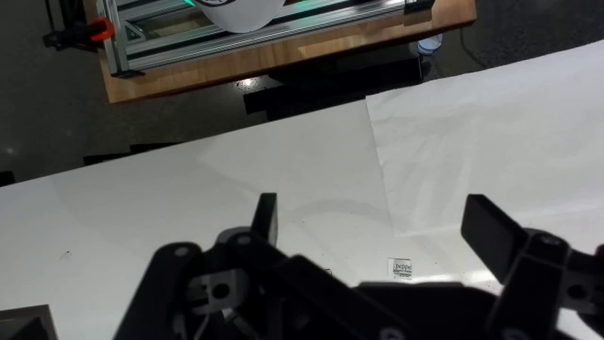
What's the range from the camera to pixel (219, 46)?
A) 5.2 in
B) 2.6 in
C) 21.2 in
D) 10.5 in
C
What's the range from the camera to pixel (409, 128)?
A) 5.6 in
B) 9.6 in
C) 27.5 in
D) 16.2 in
D
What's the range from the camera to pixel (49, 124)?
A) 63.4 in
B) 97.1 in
A
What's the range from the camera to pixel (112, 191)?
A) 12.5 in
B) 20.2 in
B
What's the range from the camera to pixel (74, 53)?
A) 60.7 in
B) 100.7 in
A
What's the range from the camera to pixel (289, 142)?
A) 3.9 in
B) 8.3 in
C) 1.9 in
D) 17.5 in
D
